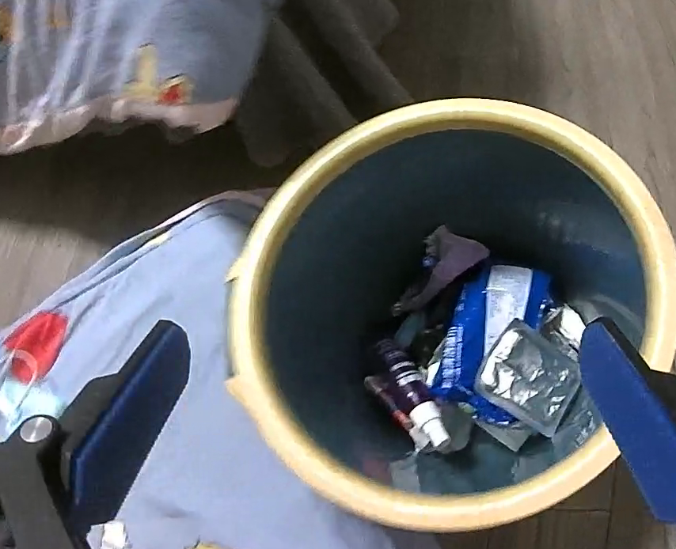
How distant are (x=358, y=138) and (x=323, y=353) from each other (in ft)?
0.52

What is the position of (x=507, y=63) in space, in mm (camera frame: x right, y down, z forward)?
(244, -301, 624)

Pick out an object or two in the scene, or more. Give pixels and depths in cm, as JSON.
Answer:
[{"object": "silver foil pack", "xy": [525, 372], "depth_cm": 36.5}, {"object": "blue wrapper", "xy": [486, 309], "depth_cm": 40.2}, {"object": "purple tube", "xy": [407, 388], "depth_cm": 39.8}, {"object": "blue cartoon quilt", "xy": [201, 467], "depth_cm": 30.0}]

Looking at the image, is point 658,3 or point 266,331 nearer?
point 266,331

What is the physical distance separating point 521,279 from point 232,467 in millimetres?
274

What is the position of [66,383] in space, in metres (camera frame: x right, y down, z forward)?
(-0.235, 0.102, 0.369)

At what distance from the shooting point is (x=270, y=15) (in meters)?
0.29

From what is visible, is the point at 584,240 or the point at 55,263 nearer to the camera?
the point at 584,240

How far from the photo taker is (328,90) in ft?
1.45

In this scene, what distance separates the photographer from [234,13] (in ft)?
0.86

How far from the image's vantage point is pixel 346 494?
0.23 metres

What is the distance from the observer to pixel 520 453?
433mm

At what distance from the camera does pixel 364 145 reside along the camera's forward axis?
0.32 metres

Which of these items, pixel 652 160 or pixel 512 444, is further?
pixel 652 160

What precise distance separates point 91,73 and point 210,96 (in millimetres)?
162

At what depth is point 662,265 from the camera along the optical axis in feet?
0.71

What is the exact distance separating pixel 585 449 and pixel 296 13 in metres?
0.40

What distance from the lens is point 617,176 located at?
0.24 meters
